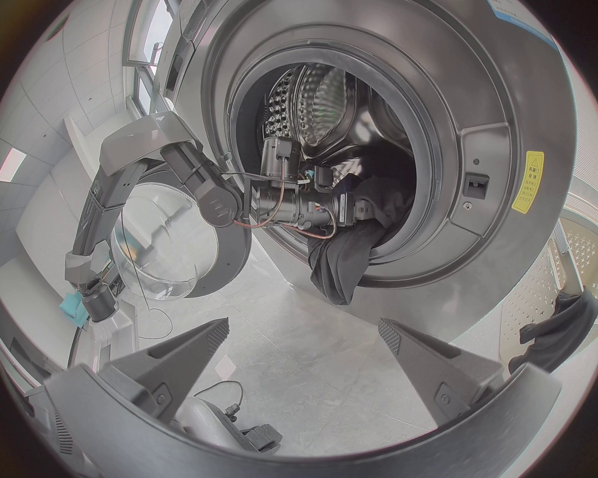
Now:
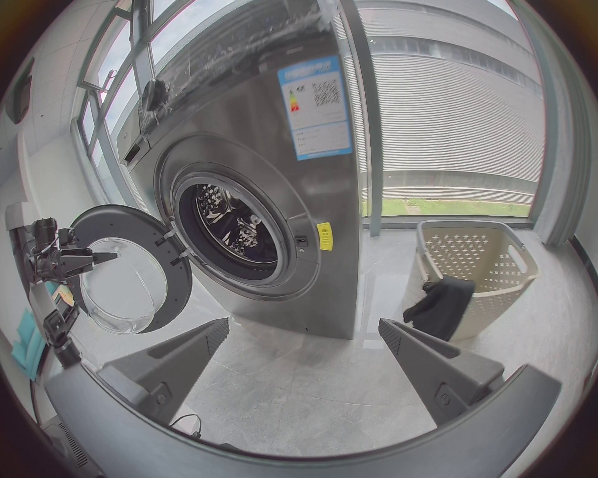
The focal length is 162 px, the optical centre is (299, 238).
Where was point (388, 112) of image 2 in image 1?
out of view
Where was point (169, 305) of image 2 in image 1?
[219, 270]
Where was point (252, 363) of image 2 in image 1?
[308, 350]
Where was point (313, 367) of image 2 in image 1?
[383, 371]
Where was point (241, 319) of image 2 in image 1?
[303, 293]
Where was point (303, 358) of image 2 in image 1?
[373, 359]
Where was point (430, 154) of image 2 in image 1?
out of view
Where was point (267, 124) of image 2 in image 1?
out of view
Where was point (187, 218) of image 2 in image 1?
[248, 152]
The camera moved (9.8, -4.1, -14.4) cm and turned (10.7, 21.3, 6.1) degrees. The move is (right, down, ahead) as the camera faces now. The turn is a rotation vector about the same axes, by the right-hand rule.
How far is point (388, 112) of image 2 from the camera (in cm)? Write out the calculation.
In image 1: out of view, so can't triangulate
Estimated depth ≈ 65.1 cm
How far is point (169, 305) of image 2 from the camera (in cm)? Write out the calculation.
In image 1: (219, 270)
Lens distortion: too large to triangulate
Estimated depth ≈ 43.4 cm
